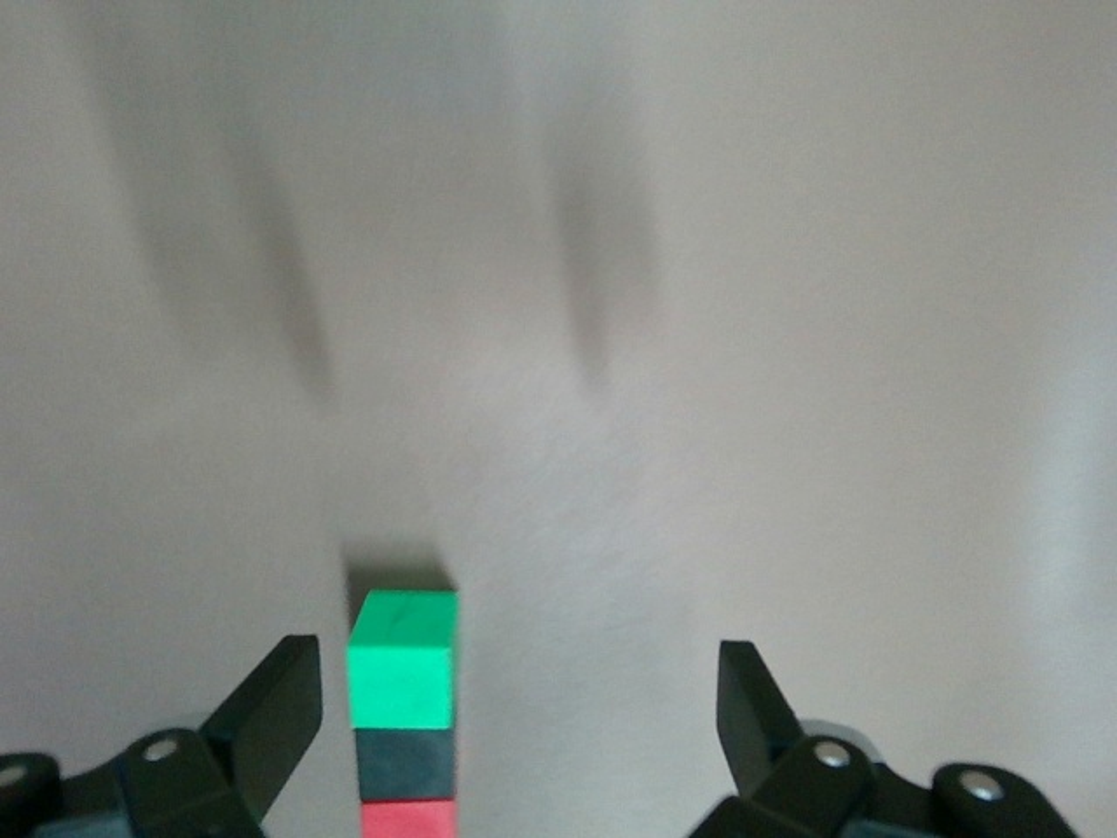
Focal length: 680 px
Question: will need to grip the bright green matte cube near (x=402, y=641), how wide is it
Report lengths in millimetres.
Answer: Maybe 36 mm.

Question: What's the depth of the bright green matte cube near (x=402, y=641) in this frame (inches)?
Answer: I'd say 9.2 in.

